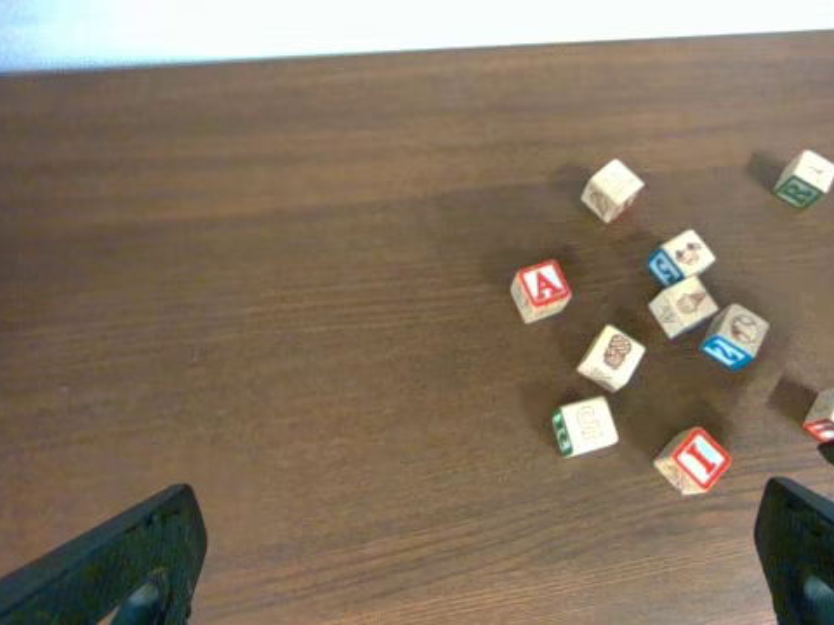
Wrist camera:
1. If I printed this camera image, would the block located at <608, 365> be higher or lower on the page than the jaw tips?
Higher.
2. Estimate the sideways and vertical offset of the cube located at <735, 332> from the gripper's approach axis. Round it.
18 centimeters to the right, 11 centimeters down.
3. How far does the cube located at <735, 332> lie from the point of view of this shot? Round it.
About 39 centimeters.
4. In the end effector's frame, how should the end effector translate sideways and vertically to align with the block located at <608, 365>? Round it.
8 centimeters to the right, 12 centimeters down.
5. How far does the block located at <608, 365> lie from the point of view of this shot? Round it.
About 37 centimeters.
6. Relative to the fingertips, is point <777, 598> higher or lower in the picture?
Lower.
